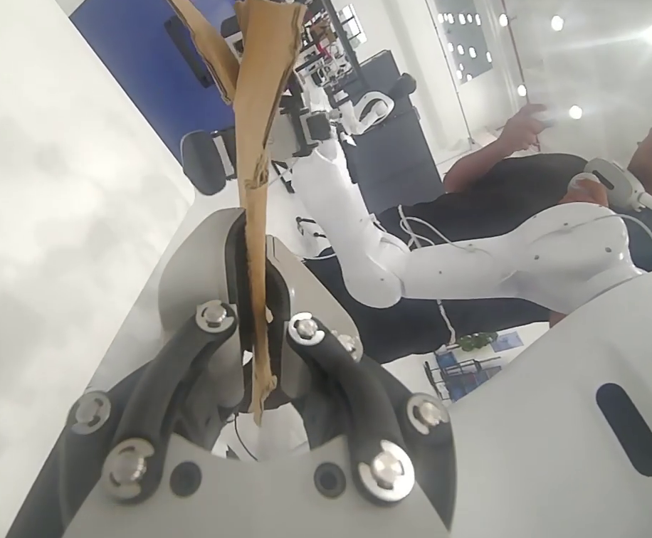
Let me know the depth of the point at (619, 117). 4.722 m
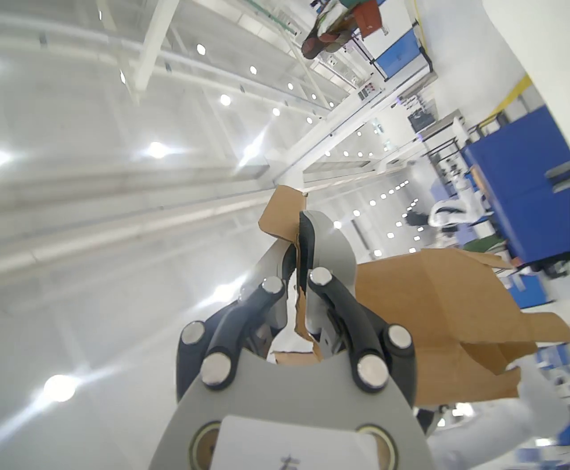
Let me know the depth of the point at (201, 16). 4.278 m
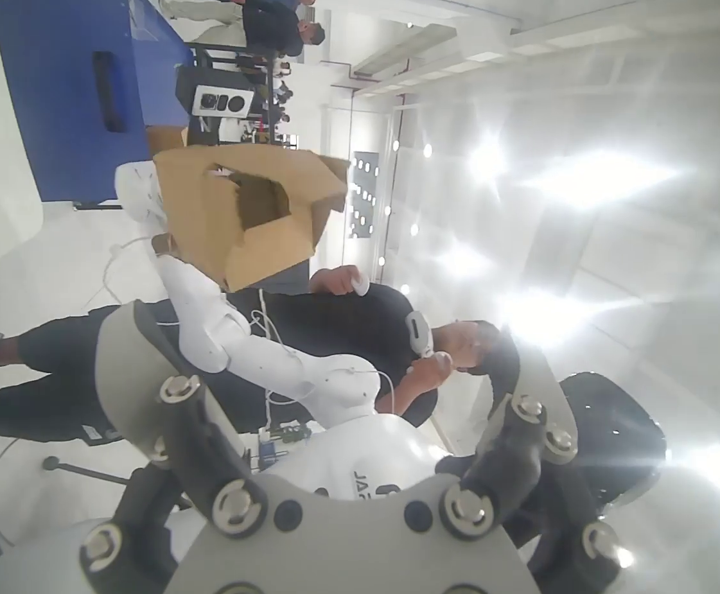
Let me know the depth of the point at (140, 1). 0.557 m
